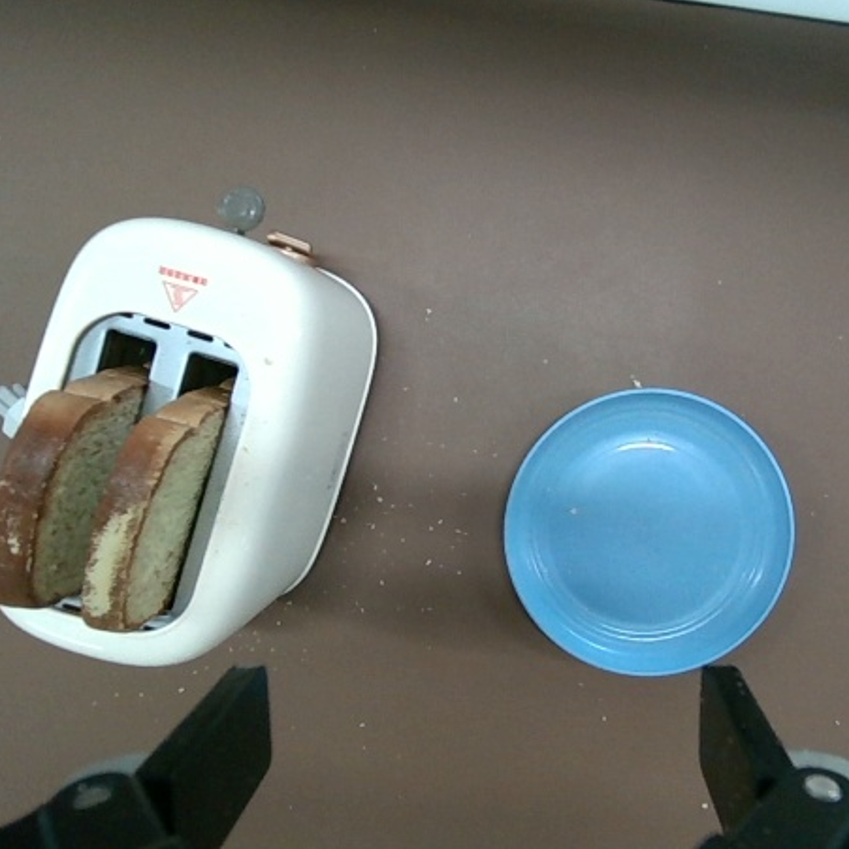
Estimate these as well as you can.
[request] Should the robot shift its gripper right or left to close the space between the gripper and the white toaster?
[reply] left
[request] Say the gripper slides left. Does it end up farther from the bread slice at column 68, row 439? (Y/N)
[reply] N
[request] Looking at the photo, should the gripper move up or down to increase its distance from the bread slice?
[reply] down
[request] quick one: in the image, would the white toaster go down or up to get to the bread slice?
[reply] down
